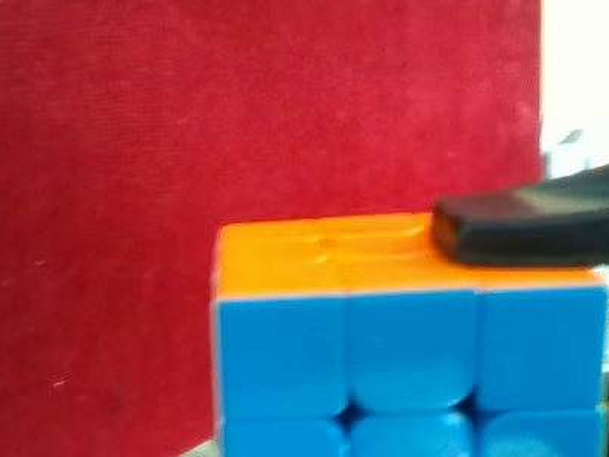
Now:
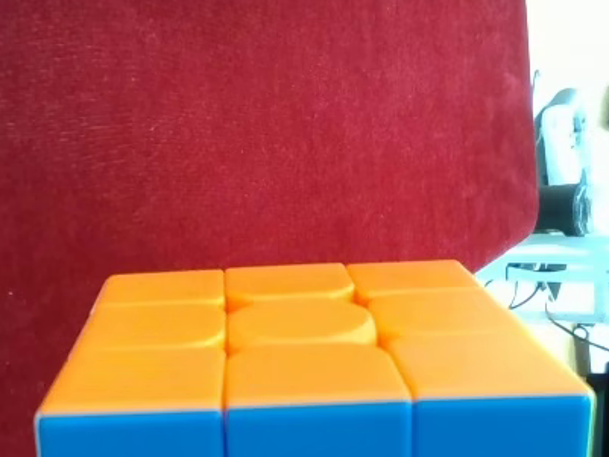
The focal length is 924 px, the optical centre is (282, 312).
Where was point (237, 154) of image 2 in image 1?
[260, 153]
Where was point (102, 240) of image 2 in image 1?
[128, 222]
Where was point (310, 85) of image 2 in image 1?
[333, 96]
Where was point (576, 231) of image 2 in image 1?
hidden
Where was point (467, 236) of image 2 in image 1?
hidden
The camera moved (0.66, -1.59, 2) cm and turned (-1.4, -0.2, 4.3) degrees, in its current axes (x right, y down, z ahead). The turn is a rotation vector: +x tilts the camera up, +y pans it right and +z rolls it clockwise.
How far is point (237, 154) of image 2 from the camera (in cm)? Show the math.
In image 1: (260, 153)
Lens distortion: small
Corrected for the turn = (260, 153) rotated by (1.4, 0.2, -4.3) degrees = (250, 132)
Parallax in y = 132 − 154 = -22 px
Pixels from centre = 132 − 312 = -180 px
Depth = (focal length × move down − pixels from centre × move ahead) / parallax = (924 × (-1.59) − (-180) × 2) / (-22) = (-1469.16 − (-360)) / (-22) = -1109.16 / (-22) = 50.4 cm
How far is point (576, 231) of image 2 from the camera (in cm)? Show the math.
In image 1: hidden, so can't triangulate
Depth by eye ≈ 116.6 cm
